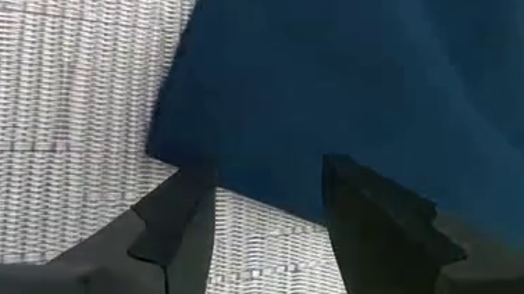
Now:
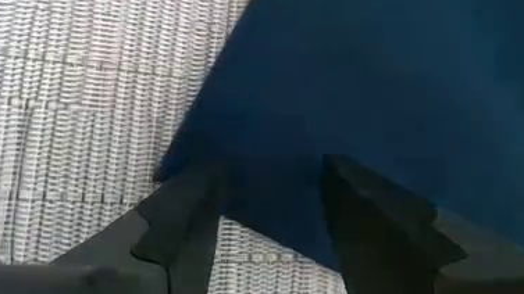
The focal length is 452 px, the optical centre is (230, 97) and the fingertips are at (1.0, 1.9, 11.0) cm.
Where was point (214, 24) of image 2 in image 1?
out of view
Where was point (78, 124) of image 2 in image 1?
out of view
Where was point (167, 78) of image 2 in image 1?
[78, 21]
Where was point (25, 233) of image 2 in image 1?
out of view
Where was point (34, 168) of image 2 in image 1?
out of view
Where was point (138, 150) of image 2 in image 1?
[49, 96]
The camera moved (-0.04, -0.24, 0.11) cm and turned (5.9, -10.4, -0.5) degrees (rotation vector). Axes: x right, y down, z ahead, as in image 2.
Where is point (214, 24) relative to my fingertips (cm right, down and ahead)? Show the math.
Same point in image 1: out of view, so can't triangulate
Depth: about 12.3 cm
Right of the camera = (x - centre x) * depth / focal length = (214 - 230) * 12.3 / 452 = -0.4 cm
Down from the camera = (y - centre y) * depth / focal length = (24 - 97) * 12.3 / 452 = -2.0 cm
Offset = (right, down, depth) - fingertips = (-0.4, -2.0, 12.3) - (1.0, 1.9, 11.0) = (-1.4, -3.9, 1.3) cm
Between the fingers? no
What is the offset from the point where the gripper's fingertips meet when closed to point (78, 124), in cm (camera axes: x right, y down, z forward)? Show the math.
Same point in image 1: out of view, so can't triangulate
Depth: about 10.8 cm
Right of the camera = (x - centre x) * depth / focal length = (78 - 230) * 10.8 / 452 = -3.6 cm
Down from the camera = (y - centre y) * depth / focal length = (124 - 97) * 10.8 / 452 = 0.6 cm
Offset = (right, down, depth) - fingertips = (-3.6, 0.6, 10.8) - (1.0, 1.9, 11.0) = (-4.6, -1.3, -0.2) cm
Between the fingers? maybe
